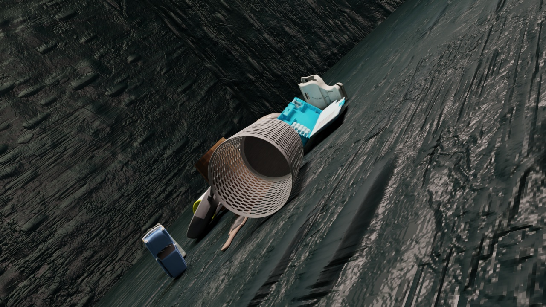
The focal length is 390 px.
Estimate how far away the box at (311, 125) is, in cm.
100.9
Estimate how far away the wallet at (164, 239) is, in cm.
115.8
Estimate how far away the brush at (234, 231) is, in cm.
84.3
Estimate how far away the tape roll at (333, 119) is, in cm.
103.3
